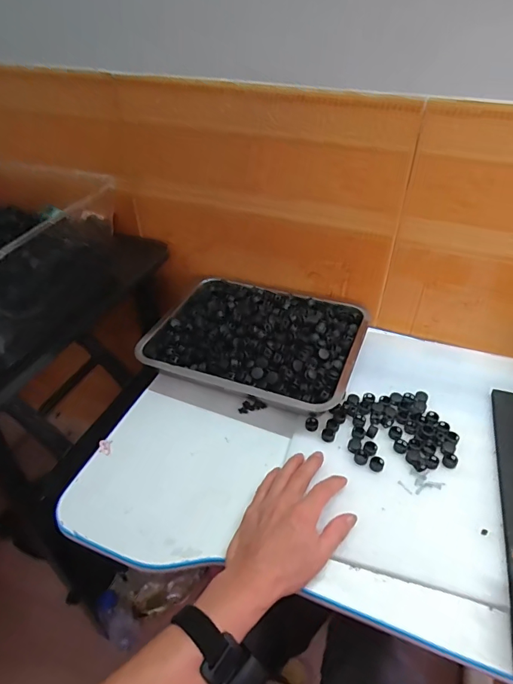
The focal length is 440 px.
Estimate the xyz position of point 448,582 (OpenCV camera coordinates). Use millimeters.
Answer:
(196, 246, 453)

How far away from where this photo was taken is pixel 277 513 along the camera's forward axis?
46.7 cm

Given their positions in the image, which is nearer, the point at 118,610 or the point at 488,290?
the point at 488,290

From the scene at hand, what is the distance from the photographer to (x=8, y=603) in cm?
110.1

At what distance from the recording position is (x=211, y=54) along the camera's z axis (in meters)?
0.963

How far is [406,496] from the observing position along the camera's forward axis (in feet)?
1.694

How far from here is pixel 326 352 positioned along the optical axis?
629 millimetres

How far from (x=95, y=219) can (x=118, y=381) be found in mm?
301

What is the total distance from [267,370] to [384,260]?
260mm

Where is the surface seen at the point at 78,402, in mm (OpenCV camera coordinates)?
(-311, 105, 775)

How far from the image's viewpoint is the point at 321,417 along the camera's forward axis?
1.960 feet

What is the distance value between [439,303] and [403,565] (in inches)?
15.60

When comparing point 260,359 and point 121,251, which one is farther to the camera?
point 121,251

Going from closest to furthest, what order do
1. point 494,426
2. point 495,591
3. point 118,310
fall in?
1. point 495,591
2. point 494,426
3. point 118,310

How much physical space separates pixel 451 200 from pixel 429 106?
0.418 feet

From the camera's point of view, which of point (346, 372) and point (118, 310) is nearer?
point (346, 372)

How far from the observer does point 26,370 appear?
0.563 m

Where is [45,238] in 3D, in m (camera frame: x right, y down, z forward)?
(-0.276, -0.136, 0.580)

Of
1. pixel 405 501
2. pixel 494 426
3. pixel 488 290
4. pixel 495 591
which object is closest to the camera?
pixel 495 591

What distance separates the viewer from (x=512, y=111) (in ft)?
1.717

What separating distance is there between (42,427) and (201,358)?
1.039 feet

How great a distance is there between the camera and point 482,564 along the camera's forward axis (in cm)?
46.2

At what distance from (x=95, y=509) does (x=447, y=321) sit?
0.572 metres
